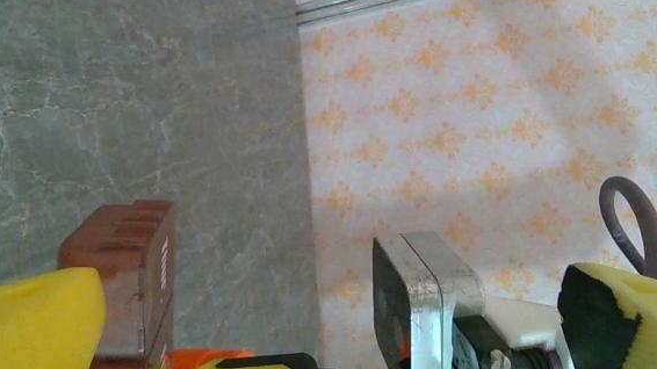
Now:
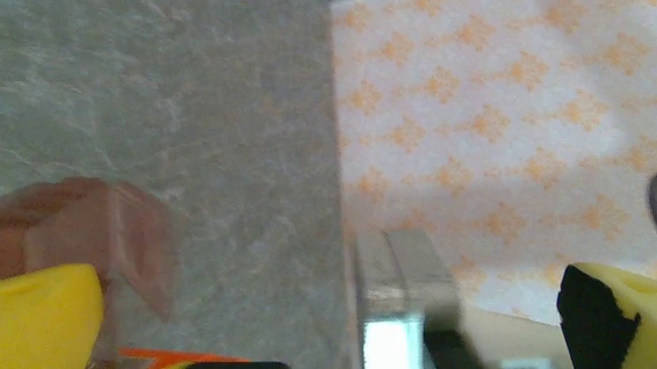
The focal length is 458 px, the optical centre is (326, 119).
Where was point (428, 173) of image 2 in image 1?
[393, 187]
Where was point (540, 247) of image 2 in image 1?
[495, 253]
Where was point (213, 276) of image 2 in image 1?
[201, 286]
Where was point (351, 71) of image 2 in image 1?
[319, 92]
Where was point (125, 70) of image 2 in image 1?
[125, 95]
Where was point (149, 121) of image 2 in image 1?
[145, 142]
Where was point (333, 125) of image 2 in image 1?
[304, 143]
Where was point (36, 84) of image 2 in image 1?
[51, 110]
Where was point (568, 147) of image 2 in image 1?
[517, 161]
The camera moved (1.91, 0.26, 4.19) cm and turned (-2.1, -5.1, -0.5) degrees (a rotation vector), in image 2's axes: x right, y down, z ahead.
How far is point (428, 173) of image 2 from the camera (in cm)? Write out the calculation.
Same point in image 1: (393, 187)
Lens distortion: small
Without the rotation = (393, 187) rotated by (2.1, 5.1, 0.5) degrees = (434, 172)
Disparity in x = 434 − 428 = 6 px, too small to triangulate
Estimated depth ≈ 68.7 cm
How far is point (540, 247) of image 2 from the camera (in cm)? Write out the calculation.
Same point in image 1: (495, 253)
Lens distortion: small
Without the rotation = (495, 253) rotated by (2.1, 5.1, 0.5) degrees = (540, 241)
Disparity in y = 241 − 247 = -6 px, too small to triangulate
Estimated depth ≈ 61.0 cm
